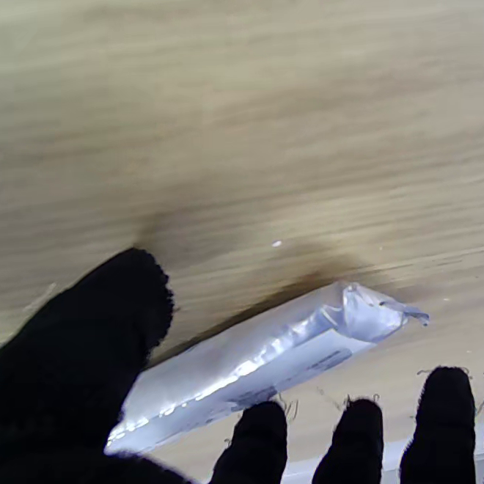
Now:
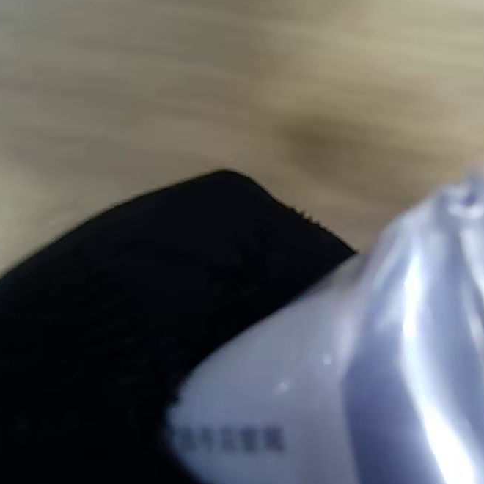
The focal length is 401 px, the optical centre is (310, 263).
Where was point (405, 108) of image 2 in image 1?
[106, 100]
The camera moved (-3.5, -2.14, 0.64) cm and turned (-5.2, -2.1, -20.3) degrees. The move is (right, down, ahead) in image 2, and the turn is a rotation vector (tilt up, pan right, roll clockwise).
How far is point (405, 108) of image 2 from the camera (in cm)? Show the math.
Same point in image 1: (106, 100)
Lens distortion: small
Corrected for the turn = (106, 100) rotated by (5.2, 2.1, 20.3) degrees = (192, -2)
Disparity in x = 192 - 405 = -213 px
Pixels from centre = 192 - 310 = -118 px
Depth = (focal length × move right - pixels from centre × move ahead) / disparity = (401 × (-3.5) - (-118) × 0.64) / (-213) = (-1403.5 - (-75.52)) / (-213) = -1327.98 / (-213) = 6.2 cm
